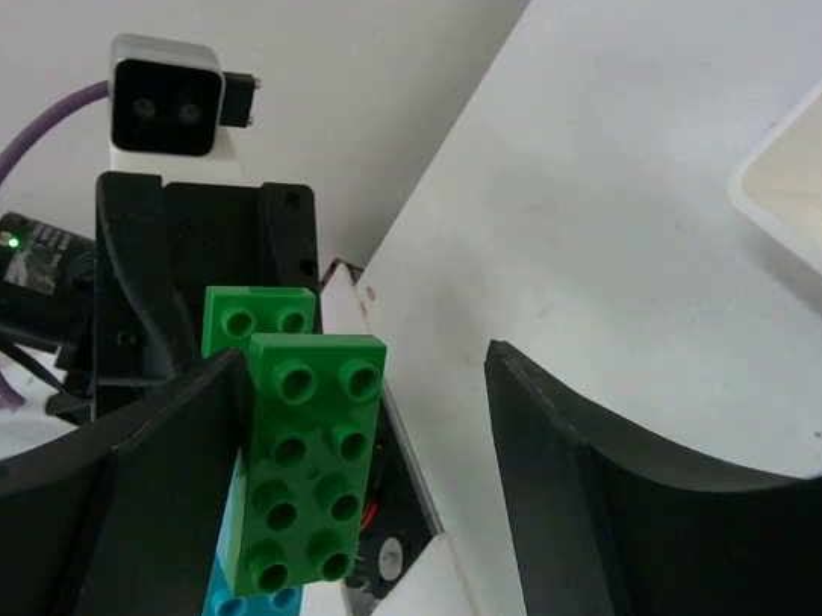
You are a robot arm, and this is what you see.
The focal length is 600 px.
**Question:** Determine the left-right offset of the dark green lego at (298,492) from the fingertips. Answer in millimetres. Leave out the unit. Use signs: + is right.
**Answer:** -16

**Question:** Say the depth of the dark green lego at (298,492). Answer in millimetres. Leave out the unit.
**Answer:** 141

